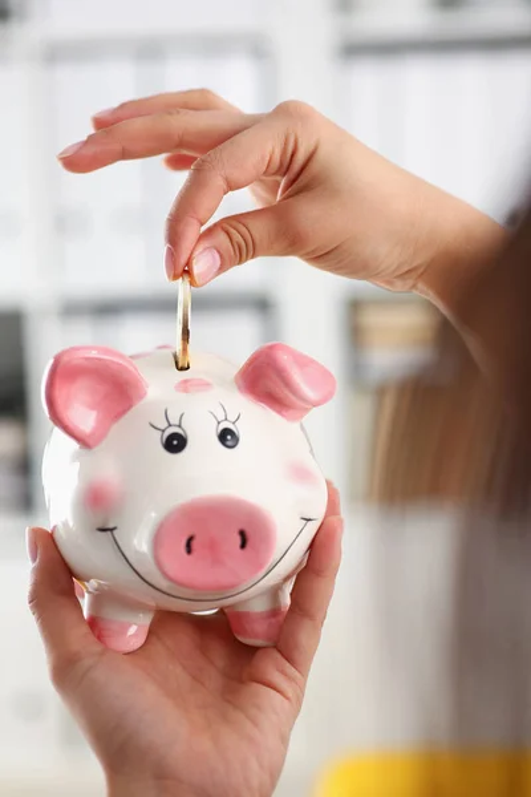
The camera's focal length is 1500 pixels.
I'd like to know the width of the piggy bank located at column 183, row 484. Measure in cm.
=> Approximately 9.7cm
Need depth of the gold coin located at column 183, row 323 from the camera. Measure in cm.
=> Approximately 49.4cm
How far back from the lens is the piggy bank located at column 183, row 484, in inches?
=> Approximately 18.5in
